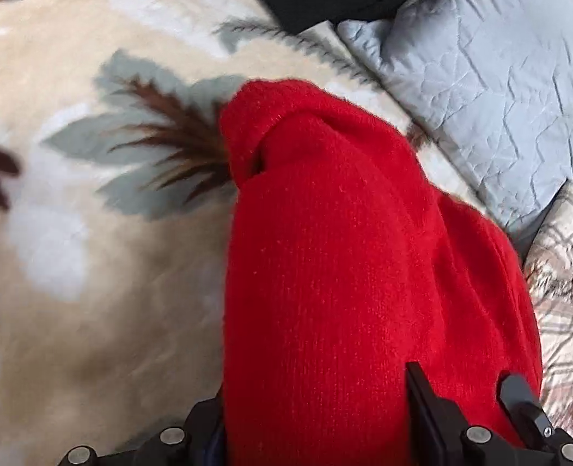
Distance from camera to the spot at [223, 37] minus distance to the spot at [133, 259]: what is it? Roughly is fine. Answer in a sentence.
Seen from the camera, the spot at [223, 37] lies further off than the spot at [133, 259] by about 4 in.
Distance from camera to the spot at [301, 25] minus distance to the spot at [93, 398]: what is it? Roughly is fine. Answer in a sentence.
Seen from the camera, the spot at [301, 25] lies further off than the spot at [93, 398] by about 7 in.
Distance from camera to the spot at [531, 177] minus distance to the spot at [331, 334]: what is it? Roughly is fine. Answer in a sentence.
Seen from the camera, the spot at [531, 177] lies further off than the spot at [331, 334] by about 14 in.
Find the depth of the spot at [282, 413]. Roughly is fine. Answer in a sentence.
From where the picture was taken, the spot at [282, 413] is about 3 in away.
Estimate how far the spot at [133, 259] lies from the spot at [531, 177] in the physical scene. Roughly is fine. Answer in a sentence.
The spot at [133, 259] lies at a distance from the spot at [531, 177] of about 22 in.
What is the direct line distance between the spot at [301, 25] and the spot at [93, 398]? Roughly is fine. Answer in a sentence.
Going straight from the spot at [301, 25] to the spot at [93, 398] covers 14 in.
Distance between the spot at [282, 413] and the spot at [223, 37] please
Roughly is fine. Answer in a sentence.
Measured point to point, the spot at [282, 413] and the spot at [223, 37] are 11 in apart.
